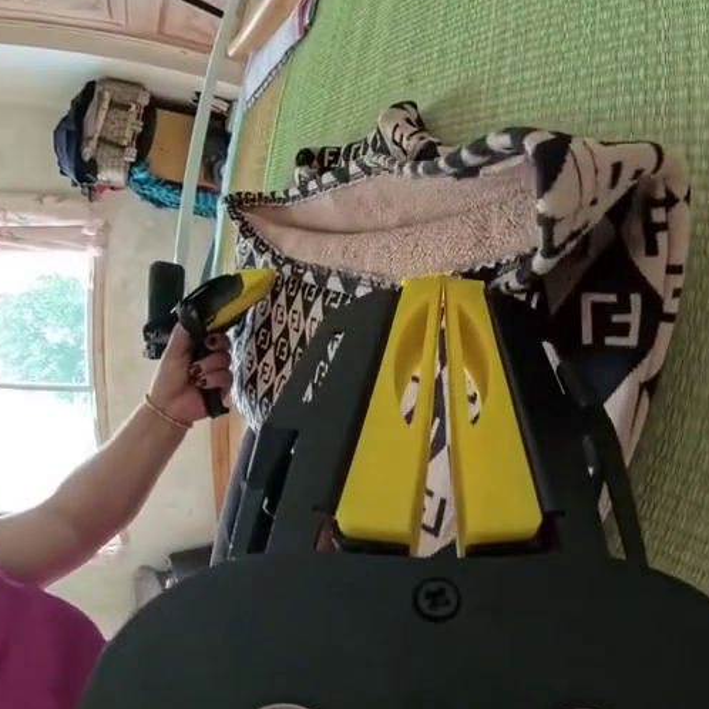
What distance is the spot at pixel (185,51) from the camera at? 152.6 centimetres
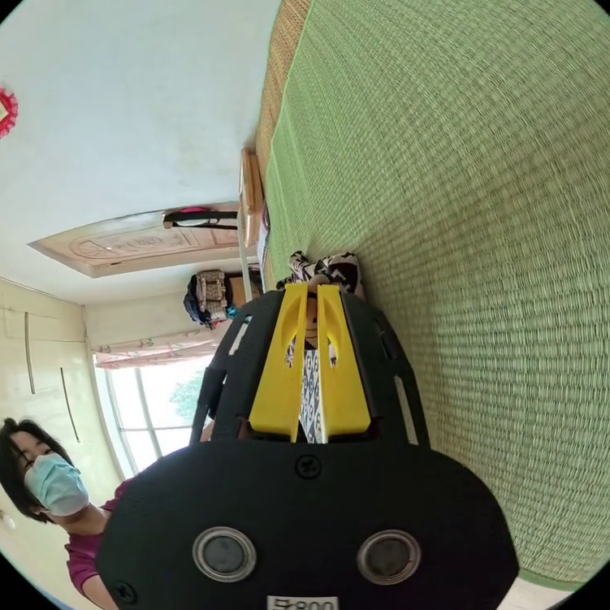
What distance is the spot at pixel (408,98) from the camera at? 12.1 centimetres
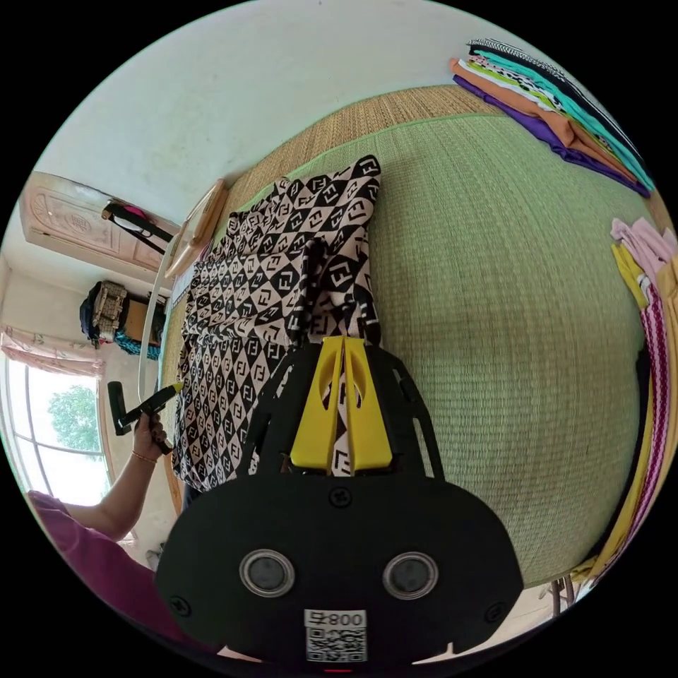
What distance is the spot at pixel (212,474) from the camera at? 29.7 centimetres
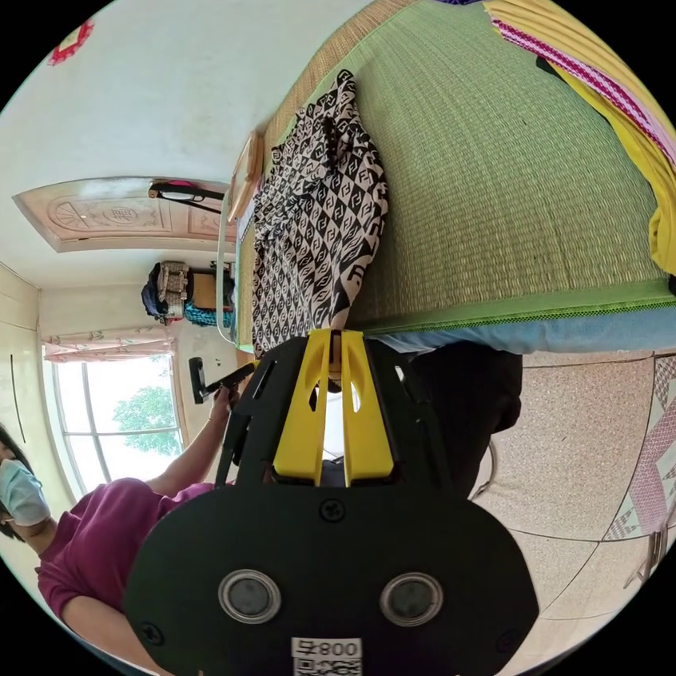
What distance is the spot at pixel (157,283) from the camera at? 173.5 centimetres
